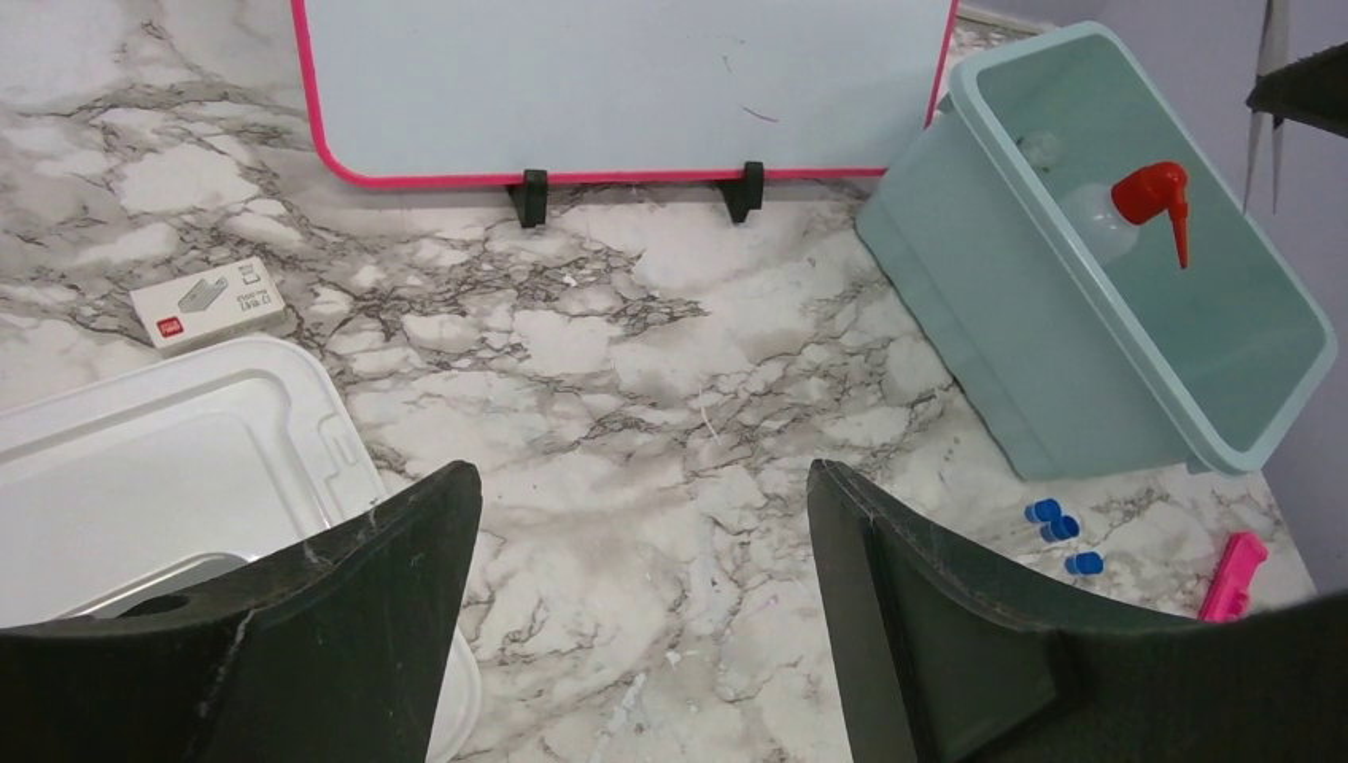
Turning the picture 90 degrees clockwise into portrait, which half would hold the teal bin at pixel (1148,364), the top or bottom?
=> Bottom
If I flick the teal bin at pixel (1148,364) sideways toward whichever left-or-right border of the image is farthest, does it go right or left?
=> Left
